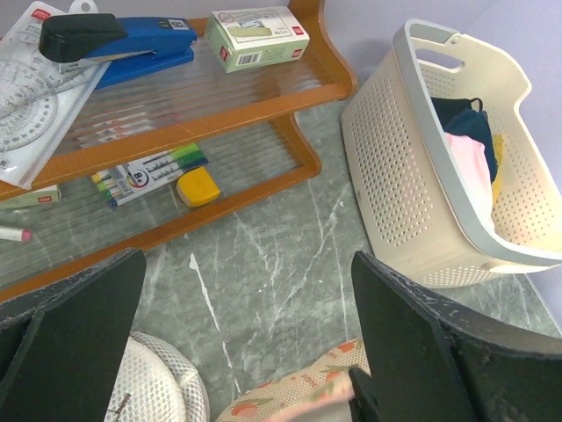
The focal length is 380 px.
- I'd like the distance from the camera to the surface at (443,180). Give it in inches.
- 17.7 inches
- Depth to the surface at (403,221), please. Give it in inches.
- 20.6 inches
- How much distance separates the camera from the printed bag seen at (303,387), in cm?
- 40.7 centimetres
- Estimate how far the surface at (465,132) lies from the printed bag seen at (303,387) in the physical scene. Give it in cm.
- 43.5 centimetres
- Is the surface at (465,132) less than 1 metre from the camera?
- yep
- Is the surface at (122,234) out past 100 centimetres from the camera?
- nope
